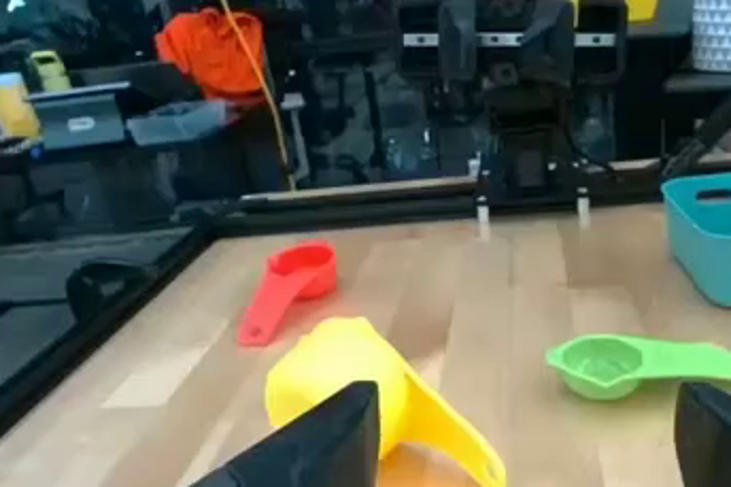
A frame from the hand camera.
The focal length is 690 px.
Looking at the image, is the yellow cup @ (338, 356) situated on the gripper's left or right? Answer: Left
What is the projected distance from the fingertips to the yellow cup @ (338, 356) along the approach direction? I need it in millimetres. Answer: 220 millimetres
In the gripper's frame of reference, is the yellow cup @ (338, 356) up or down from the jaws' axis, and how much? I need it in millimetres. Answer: 96 millimetres down
